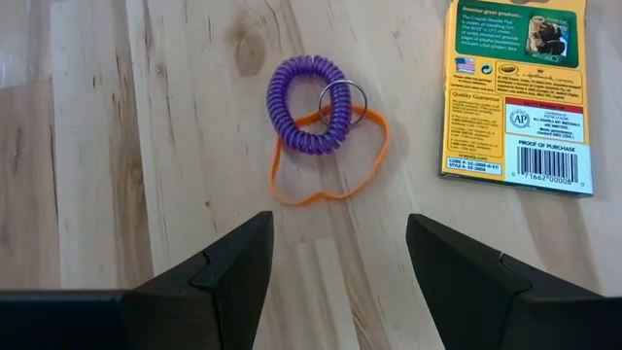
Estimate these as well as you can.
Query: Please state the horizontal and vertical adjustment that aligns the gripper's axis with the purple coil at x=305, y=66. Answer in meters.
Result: left 0.014 m / up 0.054 m
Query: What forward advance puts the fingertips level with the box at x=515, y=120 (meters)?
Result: around 0.058 m
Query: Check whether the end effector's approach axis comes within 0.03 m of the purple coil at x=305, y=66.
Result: no
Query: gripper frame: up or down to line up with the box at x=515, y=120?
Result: up
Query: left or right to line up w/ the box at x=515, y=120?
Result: right
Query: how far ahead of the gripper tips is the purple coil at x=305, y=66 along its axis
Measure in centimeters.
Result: around 7.8 cm
